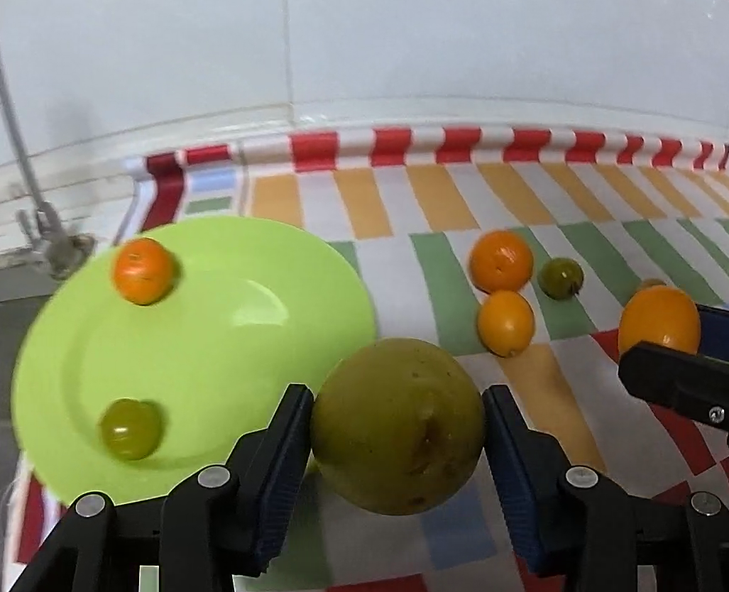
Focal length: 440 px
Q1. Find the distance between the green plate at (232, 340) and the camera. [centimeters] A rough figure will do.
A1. It's 24cm away.

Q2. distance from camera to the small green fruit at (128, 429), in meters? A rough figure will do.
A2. About 0.17m.

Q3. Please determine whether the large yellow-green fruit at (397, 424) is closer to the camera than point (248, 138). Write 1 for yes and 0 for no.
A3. 1

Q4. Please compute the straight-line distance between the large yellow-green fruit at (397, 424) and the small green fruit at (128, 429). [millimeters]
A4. Close to 144mm.

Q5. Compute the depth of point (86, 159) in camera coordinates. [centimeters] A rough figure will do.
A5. 35cm, roughly.

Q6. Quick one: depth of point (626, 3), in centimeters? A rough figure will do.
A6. It's about 31cm away.

